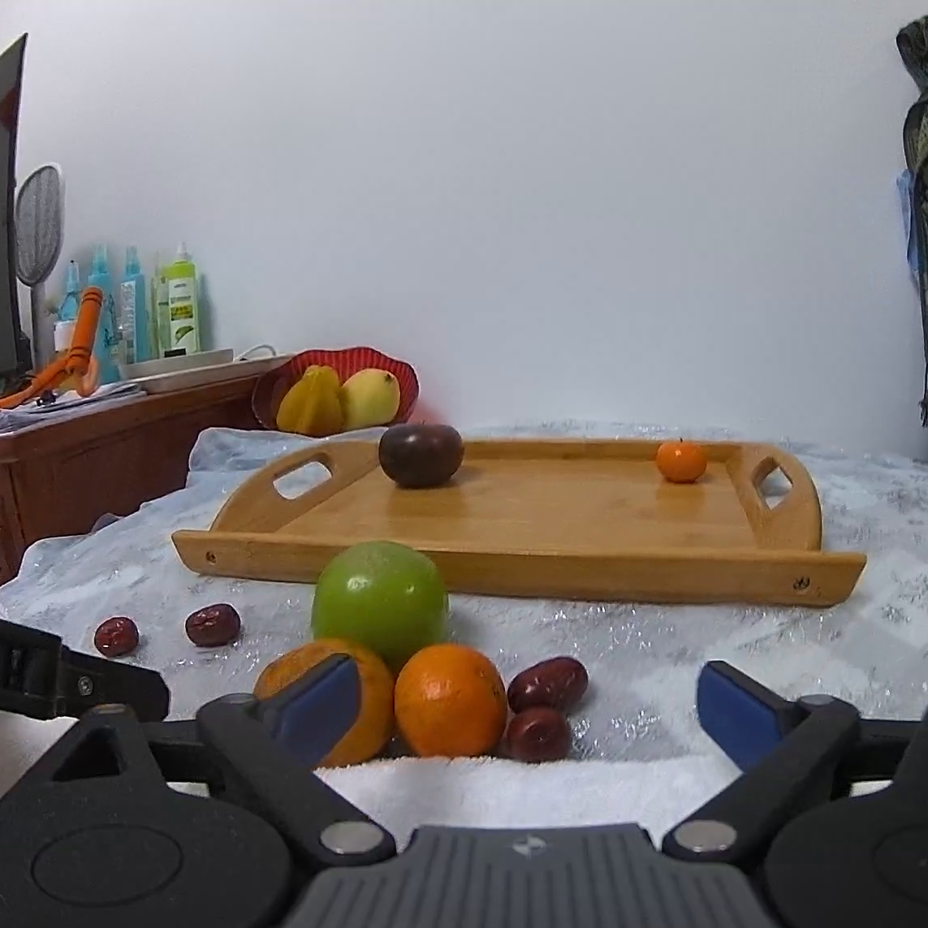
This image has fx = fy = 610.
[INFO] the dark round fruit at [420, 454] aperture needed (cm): 6.4
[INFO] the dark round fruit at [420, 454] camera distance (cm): 43.6
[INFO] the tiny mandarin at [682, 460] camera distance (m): 0.428
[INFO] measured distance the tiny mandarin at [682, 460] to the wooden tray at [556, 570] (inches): 7.4
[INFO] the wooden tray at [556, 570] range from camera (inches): 11.0
